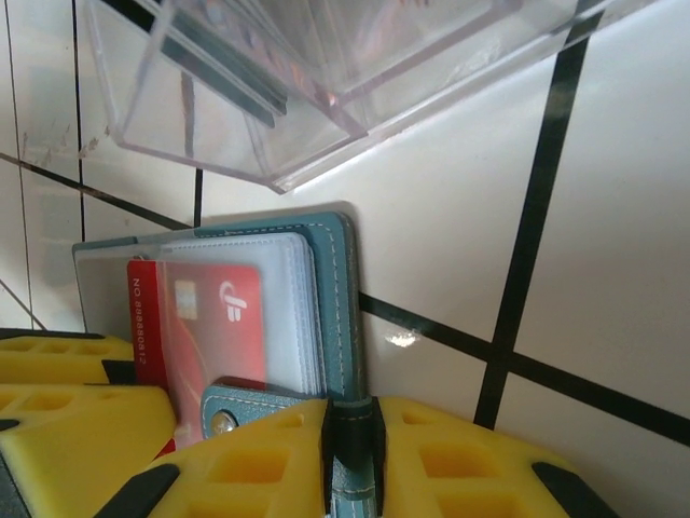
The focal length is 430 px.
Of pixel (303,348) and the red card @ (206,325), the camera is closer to pixel (303,348).
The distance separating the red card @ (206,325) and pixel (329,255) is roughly 4.6 cm.
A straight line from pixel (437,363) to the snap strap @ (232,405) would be 5.7 cm long.
